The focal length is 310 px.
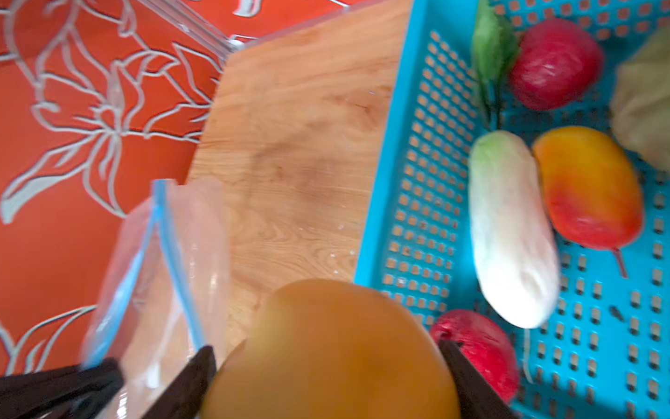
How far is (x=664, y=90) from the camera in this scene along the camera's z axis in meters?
0.161

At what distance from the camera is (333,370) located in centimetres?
6.8

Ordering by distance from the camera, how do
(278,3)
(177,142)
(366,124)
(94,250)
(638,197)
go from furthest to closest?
(177,142), (94,250), (278,3), (366,124), (638,197)

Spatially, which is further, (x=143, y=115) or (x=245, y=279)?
(x=143, y=115)

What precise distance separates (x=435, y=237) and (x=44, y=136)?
64.2cm

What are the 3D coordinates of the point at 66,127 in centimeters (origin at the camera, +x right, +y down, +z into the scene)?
(-47.4, -13.6, 53.0)

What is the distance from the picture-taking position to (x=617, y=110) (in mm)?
190

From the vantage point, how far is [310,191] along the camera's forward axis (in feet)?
1.371

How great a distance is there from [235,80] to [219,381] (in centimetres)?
65.0

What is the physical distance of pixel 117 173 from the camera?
59.9 cm

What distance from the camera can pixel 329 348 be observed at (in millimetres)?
69

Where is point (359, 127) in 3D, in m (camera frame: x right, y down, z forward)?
(0.030, -0.099, 0.390)

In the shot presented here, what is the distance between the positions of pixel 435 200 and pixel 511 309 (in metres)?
0.086

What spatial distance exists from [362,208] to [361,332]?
29.0 centimetres

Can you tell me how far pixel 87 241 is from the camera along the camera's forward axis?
22.94 inches

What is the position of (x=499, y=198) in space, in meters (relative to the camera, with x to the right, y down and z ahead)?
(0.116, -0.008, 0.225)

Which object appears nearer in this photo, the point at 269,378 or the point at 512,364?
the point at 269,378

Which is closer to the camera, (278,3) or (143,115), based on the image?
(278,3)

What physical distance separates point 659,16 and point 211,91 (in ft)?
2.414

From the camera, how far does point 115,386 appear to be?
0.184 metres

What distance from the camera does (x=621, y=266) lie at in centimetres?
21.1

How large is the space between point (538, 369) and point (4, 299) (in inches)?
29.01

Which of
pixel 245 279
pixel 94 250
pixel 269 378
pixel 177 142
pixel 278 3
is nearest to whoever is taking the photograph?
pixel 269 378
